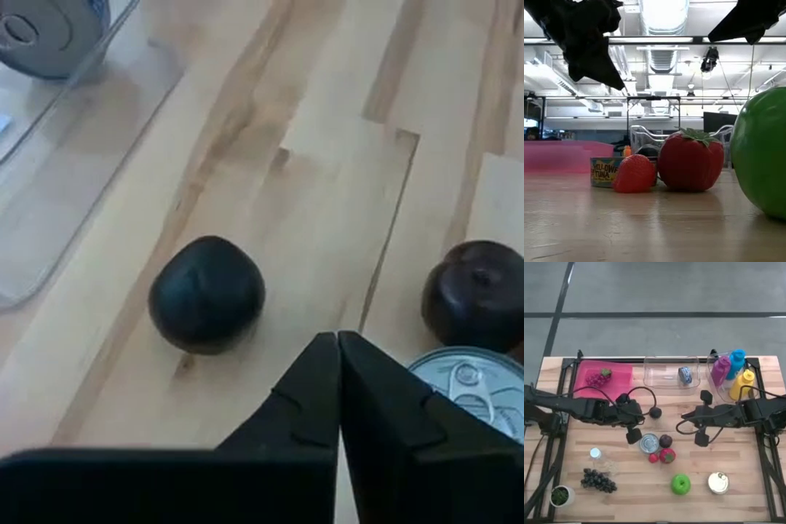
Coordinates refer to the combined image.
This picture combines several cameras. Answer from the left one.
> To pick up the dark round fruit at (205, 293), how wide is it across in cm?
5.4 centimetres
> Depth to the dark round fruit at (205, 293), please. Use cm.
21.5 centimetres
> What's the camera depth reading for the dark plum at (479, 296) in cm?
22.0 centimetres
